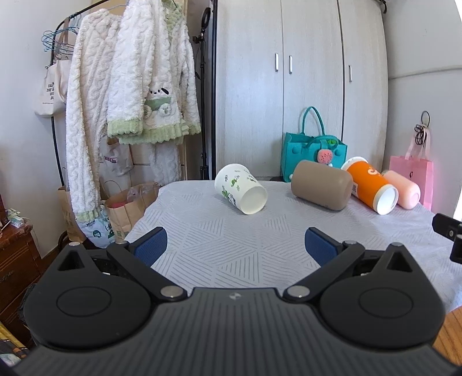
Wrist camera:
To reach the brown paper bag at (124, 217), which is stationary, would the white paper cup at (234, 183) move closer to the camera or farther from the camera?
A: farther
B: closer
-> A
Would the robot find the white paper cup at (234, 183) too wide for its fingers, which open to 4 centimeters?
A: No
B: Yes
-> B
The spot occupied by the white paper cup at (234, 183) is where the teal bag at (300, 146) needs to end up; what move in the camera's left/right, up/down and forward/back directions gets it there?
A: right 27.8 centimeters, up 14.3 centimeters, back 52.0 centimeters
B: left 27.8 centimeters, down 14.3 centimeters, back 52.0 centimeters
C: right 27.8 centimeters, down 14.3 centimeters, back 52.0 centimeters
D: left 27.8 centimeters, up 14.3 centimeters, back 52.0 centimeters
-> B
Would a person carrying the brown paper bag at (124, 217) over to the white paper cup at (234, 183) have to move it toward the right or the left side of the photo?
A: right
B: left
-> A
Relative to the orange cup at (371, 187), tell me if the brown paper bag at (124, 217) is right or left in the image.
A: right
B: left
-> B
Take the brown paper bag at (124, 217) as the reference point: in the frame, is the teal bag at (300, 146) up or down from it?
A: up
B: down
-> A
